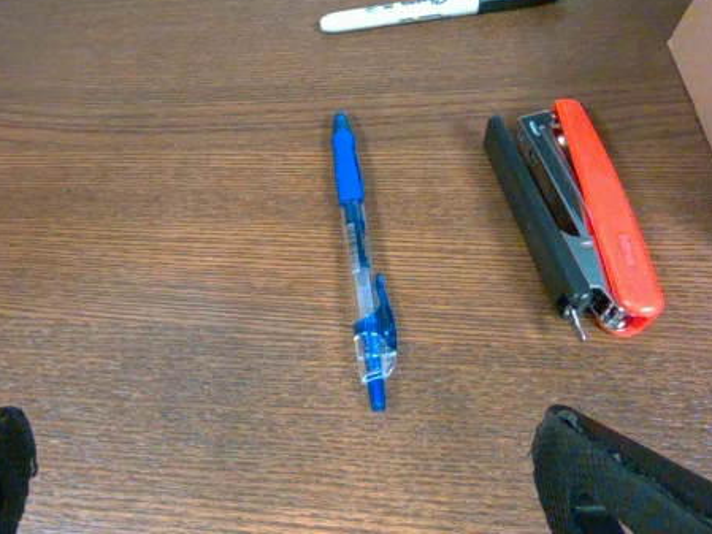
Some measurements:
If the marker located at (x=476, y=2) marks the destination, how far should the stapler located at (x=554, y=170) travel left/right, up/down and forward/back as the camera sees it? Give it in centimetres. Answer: left by 0.5 / up by 10.3 / forward by 7.2
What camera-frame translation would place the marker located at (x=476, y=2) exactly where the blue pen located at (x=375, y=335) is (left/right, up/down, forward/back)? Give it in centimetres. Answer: left by 7.0 / down by 16.7 / back by 8.6
